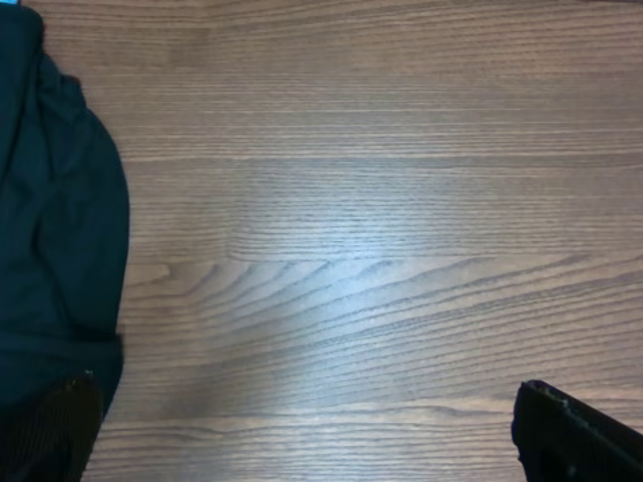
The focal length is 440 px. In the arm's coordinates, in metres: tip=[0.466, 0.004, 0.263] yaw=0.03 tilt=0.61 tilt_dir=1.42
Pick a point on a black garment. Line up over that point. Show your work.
Black garment: pixel (6, 200)
Going straight down, the gripper lands at: (267, 328)
Gap right in the picture ~ -0.194 m
Gap up in the picture ~ 0.094 m
Picture right, in the arm's axes = (cos(yaw), sin(yaw)) = (cos(0.03), sin(0.03)) = (1.000, 0.030)
Picture up, in the arm's axes = (-sin(yaw), cos(yaw)) = (-0.030, 1.000)
Move = gap right * picture right + gap up * picture up = -0.194 * (1.000, 0.030) + 0.094 * (-0.030, 1.000) = (-0.197, 0.088) m
Goal = tip + move = (0.466, 0.004) + (-0.197, 0.088) = (0.269, 0.092) m
Length of the move = sqrt((-0.197)**2 + 0.088**2) = 0.216 m
Lined up already (within 0.02 m)? 0.216 >= 0.02, so no
